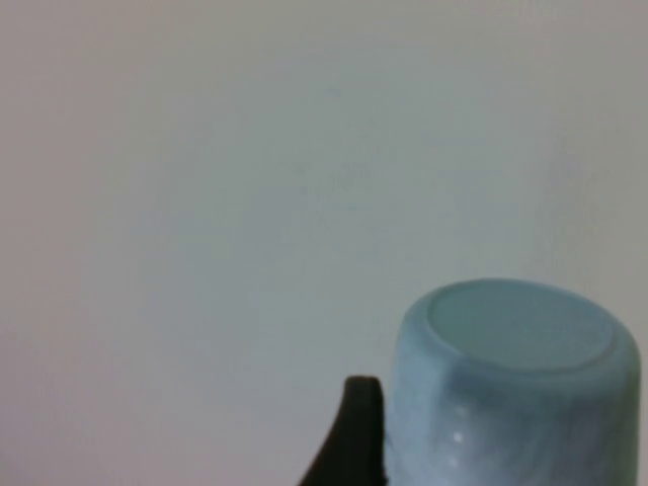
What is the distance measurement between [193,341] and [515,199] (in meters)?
0.220

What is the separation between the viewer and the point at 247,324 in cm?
39.2

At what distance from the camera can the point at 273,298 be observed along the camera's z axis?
38.4cm

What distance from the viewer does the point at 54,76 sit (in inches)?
14.85

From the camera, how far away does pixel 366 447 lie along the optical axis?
89 mm

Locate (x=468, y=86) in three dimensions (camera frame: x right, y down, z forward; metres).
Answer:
(0.082, -0.089, 0.333)

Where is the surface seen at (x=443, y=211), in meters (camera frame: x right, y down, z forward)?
(0.073, -0.023, 0.352)

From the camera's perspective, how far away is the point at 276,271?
1.244 feet

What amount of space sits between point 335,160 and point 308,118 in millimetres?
28

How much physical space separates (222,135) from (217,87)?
2.7 centimetres

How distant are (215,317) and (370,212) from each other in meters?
0.123

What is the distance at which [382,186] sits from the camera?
0.354 metres

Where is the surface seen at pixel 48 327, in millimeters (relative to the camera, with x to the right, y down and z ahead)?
(-184, 53, 423)

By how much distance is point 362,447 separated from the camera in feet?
0.291

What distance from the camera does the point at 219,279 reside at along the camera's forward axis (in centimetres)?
38.9

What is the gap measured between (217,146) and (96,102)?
8.0 cm

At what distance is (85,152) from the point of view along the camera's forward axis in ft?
1.267

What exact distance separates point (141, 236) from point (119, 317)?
60mm
